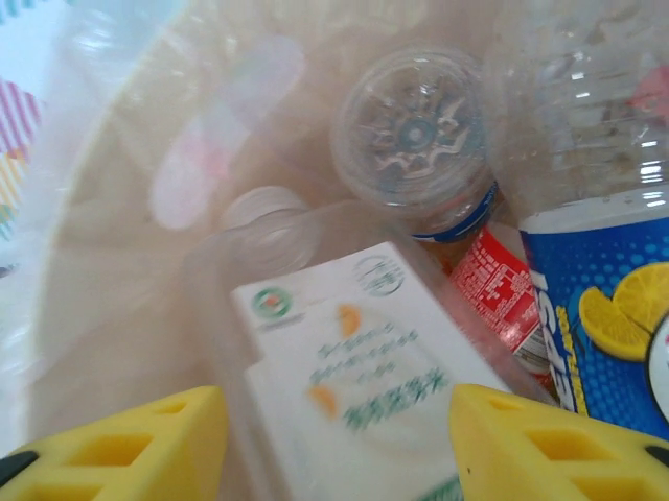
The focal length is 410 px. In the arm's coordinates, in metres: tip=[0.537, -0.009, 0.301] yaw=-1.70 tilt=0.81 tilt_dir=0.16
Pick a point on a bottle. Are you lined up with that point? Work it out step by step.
Bottle: pixel (340, 339)
Where the gripper would land if lowered vertically: (355, 403)
Error right in the image: about -0.005 m
Error up in the image: about 0.016 m
Image right, in the arm's axes = (cos(yaw), sin(yaw)) = (cos(-1.70), sin(-1.70)) = (-0.129, -0.992)
Image up, in the arm's axes = (-sin(yaw), cos(yaw)) = (0.992, -0.129)
Move = error right * image right + error up * image up = -0.005 * (-0.129, -0.992) + 0.016 * (0.992, -0.129) = (0.017, 0.003) m
Target = tip + move = (0.537, -0.009) + (0.017, 0.003) = (0.554, -0.006) m
Distance to move = sqrt(0.017^2 + 0.003^2) = 0.017 m
Lined up (within 0.02 m)? 0.017 < 0.02, so yes
